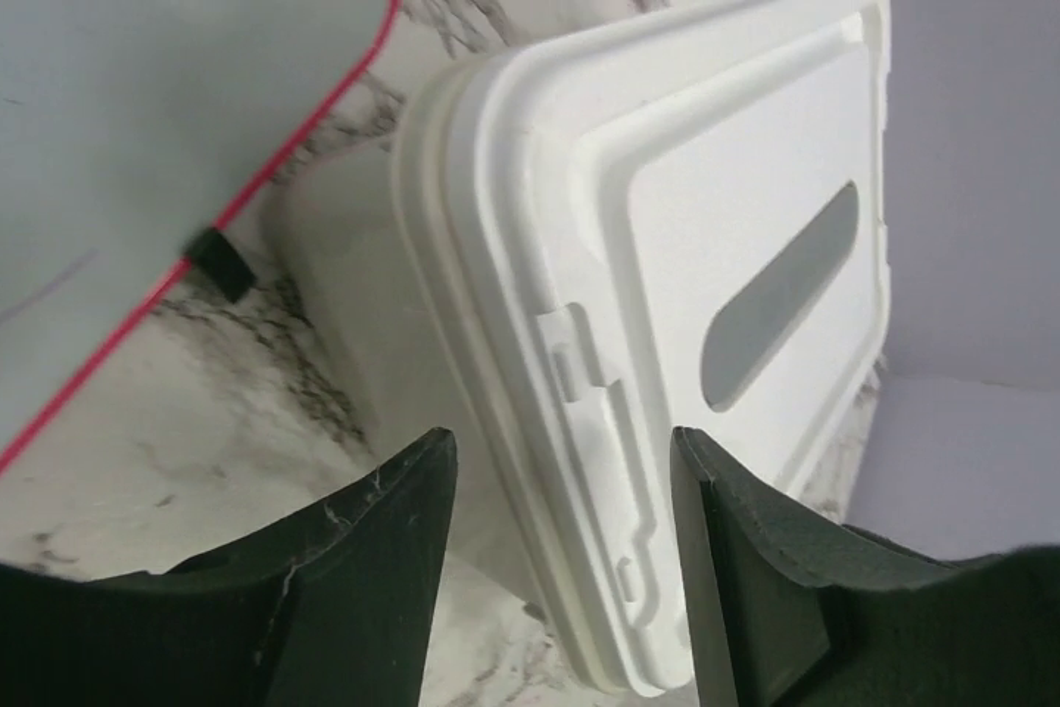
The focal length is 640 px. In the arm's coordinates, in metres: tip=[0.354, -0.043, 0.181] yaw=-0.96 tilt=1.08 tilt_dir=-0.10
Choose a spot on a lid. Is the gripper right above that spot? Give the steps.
Lid: pixel (663, 173)
Where the gripper would land: (508, 428)
Error right in the image ≈ 0.048 m
Error up in the image ≈ 0.067 m
Image right, in the arm's axes = (cos(yaw), sin(yaw)) = (cos(-0.96), sin(-0.96)) = (0.574, -0.819)
Image up, in the arm's axes = (-sin(yaw), cos(yaw)) = (0.819, 0.574)
Move = error right × image right + error up × image up = 0.048 × (0.574, -0.819) + 0.067 × (0.819, 0.574) = (0.082, -0.001) m
Goal = tip + move = (0.354, -0.043) + (0.082, -0.001) = (0.436, -0.044) m
Distance to move = √(0.082² + (-0.001)²) = 0.082 m
Lined up (within 0.02 m)? 0.082 ≥ 0.02, so no
